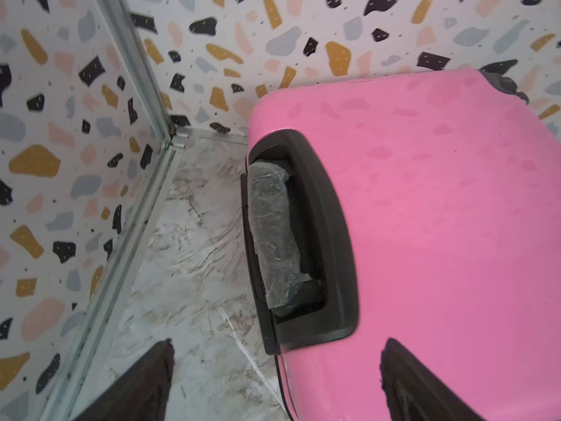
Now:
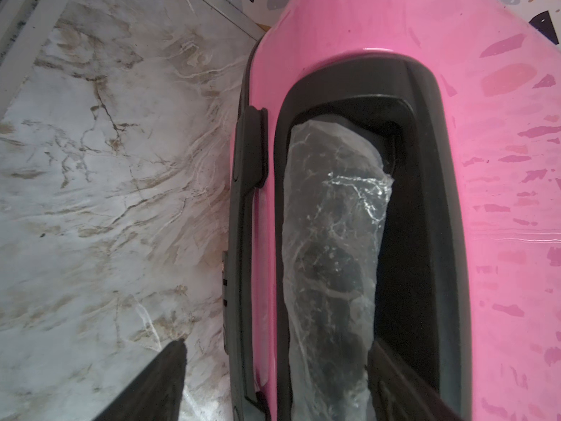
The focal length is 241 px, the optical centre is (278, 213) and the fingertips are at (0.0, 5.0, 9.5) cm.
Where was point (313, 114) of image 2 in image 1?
[254, 163]
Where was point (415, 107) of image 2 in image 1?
[286, 143]
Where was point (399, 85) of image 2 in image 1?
[276, 139]
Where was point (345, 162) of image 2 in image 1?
[258, 172]
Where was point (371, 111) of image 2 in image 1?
[275, 153]
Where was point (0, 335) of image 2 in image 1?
[157, 328]
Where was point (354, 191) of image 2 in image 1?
[267, 181]
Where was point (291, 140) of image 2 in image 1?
[247, 176]
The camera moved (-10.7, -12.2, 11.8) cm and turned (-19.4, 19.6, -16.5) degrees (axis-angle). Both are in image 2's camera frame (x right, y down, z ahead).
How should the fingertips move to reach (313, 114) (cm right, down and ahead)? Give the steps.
Match in image 1: (254, 163)
Lens distortion: small
With the camera's turn undone = (254, 163) rotated by (19.4, -19.6, 16.5) degrees = (187, 37)
Parallax in x = 187 - 313 = -126 px
Pixels from centre = 187 - 278 = -91 px
Depth = (focal length · move right - pixels from centre · move ahead) / parallax = (241 · (-10.7) - (-91) · 11.8) / (-126) = (-2578.7 - (-1073.8)) / (-126) = -1504.9 / (-126) = 11.9 cm
Right of the camera ≈ 1.8 cm
Down from the camera ≈ -4.6 cm
Offset = (right, down, depth) - fingertips = (1.8, -4.6, 11.9) - (0.0, 5.0, 9.5) = (1.8, -9.6, 2.4) cm
Between the fingers? no
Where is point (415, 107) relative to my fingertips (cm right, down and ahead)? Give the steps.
Match in image 1: (286, 143)
Lens distortion: small
With the camera's turn undone = (286, 143) rotated by (19.4, -19.6, 16.5) degrees = (234, 30)
Parallax in x = 234 - 415 = -181 px
Pixels from centre = 234 - 278 = -44 px
Depth = (focal length · move right - pixels from centre · move ahead) / parallax = (241 · (-10.7) - (-44) · 11.8) / (-181) = (-2578.7 - (-519.2)) / (-181) = -2059.5 / (-181) = 11.4 cm
Right of the camera ≈ 6.5 cm
Down from the camera ≈ -4.7 cm
Offset = (right, down, depth) - fingertips = (6.5, -4.7, 11.4) - (0.0, 5.0, 9.5) = (6.5, -9.7, 1.9) cm
Between the fingers? no
